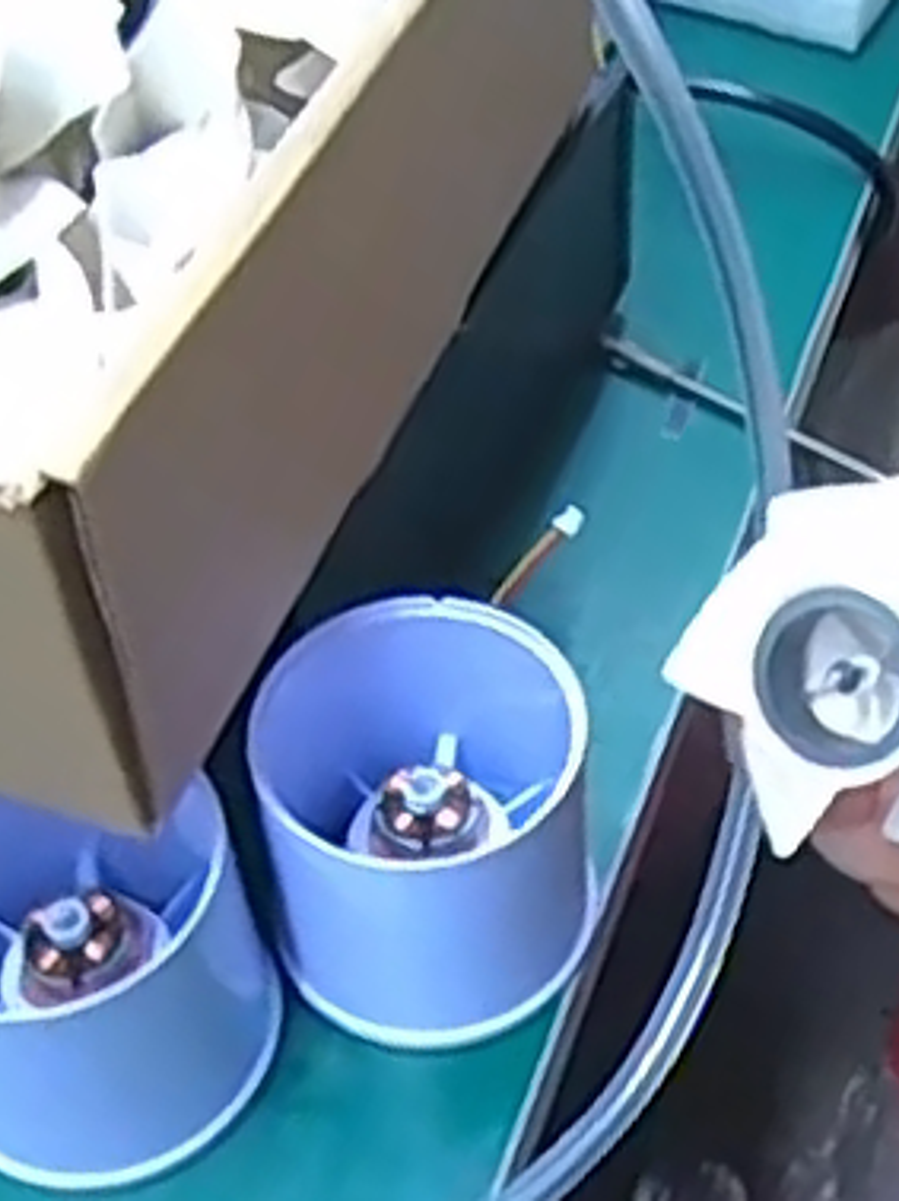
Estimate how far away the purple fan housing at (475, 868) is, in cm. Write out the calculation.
Edge pixels: (419, 596), (419, 1050)
True size: about 7.5 cm
Size in the image = 1050 - 596 = 454 px
Focal length: about 1780 px
Depth = focal length * true size / size in the image = 1780 * 7.5 / 454 = 29.4 cm
